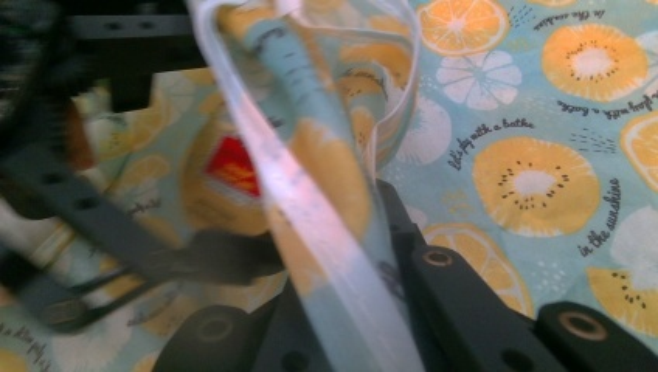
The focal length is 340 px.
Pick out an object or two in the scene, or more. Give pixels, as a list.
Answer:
- tin (228, 175)

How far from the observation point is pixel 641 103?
0.158m

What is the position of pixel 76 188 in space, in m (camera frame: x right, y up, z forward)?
(-0.071, -0.001, 0.094)

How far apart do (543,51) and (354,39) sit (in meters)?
0.101

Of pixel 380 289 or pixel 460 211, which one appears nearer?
pixel 380 289

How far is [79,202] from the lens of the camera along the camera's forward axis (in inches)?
3.69

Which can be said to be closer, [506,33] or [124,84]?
[124,84]

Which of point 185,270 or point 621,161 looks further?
point 621,161

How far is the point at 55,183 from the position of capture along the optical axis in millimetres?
93

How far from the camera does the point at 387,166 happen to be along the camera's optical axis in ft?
0.569

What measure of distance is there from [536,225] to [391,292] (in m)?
0.109

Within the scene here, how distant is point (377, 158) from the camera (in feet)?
0.551

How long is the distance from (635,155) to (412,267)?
0.480 feet

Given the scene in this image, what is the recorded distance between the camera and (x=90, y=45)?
109 mm

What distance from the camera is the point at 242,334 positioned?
56 mm

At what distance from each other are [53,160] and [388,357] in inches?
4.04

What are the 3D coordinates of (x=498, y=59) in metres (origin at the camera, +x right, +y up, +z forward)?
(0.093, 0.069, 0.183)

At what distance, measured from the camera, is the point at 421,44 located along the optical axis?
0.196m
